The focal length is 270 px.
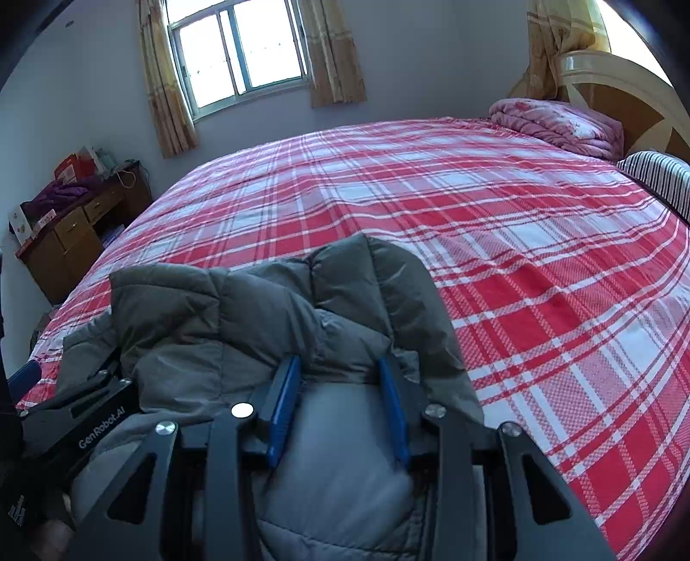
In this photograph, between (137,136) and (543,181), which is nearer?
(543,181)

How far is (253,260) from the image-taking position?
0.272 m

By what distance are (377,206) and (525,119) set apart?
2.935ft

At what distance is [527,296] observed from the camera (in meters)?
0.171

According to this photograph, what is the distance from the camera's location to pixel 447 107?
1676 millimetres

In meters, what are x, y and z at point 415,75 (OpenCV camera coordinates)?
(0.624, -1.737, 1.503)

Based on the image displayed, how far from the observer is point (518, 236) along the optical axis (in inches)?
9.00

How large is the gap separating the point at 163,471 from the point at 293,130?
2.094m

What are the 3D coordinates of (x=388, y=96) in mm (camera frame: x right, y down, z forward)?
(401, -1528, 1613)

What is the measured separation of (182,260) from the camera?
31.0 centimetres

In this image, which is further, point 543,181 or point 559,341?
point 543,181

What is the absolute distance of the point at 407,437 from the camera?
0.233 ft

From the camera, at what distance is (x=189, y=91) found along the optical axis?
4.392 feet

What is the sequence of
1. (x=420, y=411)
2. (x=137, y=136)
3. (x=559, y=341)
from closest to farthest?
(x=420, y=411) → (x=559, y=341) → (x=137, y=136)

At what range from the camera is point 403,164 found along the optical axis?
0.436 meters

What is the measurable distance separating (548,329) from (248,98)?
7.086 feet

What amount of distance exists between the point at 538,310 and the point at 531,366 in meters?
0.052
